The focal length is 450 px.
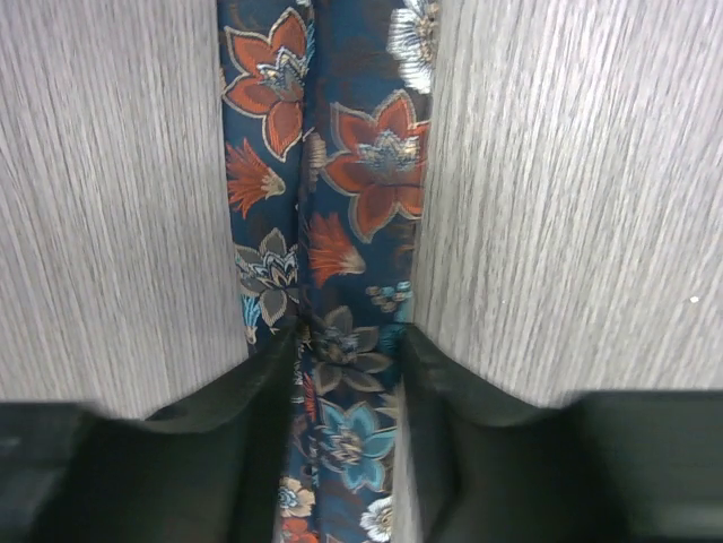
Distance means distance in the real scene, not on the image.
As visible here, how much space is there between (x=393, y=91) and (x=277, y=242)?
0.06m

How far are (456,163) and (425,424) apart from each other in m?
0.07

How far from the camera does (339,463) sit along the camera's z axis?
15.5 centimetres

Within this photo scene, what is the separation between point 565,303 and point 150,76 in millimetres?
144

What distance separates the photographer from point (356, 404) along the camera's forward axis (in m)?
0.14

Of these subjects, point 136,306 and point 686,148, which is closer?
point 686,148

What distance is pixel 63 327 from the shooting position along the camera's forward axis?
0.17 m

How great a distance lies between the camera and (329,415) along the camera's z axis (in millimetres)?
148

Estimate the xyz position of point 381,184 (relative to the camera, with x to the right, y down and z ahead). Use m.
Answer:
(0.005, -0.023, 0.116)

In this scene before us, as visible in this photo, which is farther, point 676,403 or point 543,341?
point 543,341

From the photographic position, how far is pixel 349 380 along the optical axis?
0.462 ft

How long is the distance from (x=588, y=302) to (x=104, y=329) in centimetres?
17.1

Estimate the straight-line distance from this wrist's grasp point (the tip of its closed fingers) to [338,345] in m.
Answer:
0.01

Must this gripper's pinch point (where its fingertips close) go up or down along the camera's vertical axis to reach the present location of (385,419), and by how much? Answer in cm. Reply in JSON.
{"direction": "down", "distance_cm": 2.9}

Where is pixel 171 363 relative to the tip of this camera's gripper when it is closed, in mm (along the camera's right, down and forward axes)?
(-69, 16, 18)

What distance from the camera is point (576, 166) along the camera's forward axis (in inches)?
4.94

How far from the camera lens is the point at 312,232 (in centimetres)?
12.5

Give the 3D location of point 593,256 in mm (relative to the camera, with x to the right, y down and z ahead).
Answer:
(71, -5, 135)

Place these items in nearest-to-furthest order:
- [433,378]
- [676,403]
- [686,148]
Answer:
[676,403] → [433,378] → [686,148]

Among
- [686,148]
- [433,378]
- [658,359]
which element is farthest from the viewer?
[658,359]

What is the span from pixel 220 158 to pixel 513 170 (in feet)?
0.29

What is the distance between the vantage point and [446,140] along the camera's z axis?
126 millimetres

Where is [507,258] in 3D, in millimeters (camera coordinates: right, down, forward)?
(45, -5, 138)

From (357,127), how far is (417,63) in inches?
0.80

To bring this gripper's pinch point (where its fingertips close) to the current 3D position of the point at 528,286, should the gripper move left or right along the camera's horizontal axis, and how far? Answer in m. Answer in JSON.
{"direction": "right", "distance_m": 0.056}

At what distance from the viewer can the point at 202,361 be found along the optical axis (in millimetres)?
166

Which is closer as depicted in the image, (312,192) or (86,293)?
(312,192)
